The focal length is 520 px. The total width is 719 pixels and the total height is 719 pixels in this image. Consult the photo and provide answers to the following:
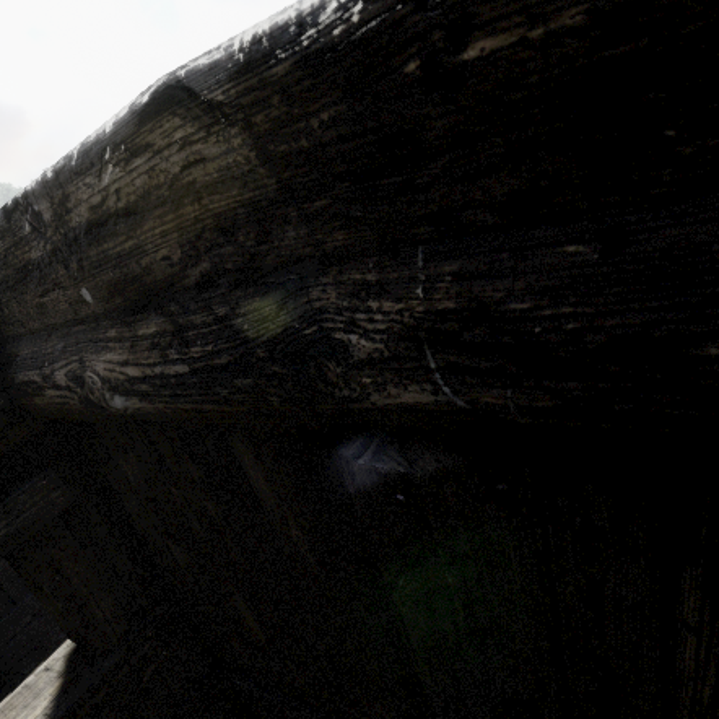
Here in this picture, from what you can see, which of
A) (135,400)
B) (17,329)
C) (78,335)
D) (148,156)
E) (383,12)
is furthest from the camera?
(17,329)

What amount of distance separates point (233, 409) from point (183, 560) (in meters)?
1.70

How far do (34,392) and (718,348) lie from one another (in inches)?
83.7

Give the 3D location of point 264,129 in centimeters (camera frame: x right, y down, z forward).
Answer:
(-17, -39, 90)

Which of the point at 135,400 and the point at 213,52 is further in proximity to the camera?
the point at 135,400

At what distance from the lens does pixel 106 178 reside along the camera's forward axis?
113cm

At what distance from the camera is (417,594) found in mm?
1402

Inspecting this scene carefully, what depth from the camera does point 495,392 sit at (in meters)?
0.88

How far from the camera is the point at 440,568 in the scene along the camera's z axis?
4.18 ft

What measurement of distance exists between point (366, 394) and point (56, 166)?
0.91m

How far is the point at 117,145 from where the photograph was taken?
1064mm

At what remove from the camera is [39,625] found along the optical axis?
4413 mm

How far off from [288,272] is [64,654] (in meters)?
3.05

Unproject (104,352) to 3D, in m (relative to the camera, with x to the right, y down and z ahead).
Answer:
(-0.76, -0.02, 1.48)

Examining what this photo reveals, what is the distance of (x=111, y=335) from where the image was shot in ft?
4.78

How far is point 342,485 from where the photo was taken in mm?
1517

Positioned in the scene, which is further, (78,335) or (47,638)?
(47,638)

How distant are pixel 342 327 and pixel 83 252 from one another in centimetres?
82

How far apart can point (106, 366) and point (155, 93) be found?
82 cm

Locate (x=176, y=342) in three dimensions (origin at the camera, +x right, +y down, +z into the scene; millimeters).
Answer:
(-457, -42, 1260)

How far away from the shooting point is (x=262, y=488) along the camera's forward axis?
68.3 inches

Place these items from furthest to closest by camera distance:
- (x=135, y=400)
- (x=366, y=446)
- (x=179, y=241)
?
(x=135, y=400), (x=366, y=446), (x=179, y=241)

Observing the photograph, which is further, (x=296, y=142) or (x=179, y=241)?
(x=179, y=241)
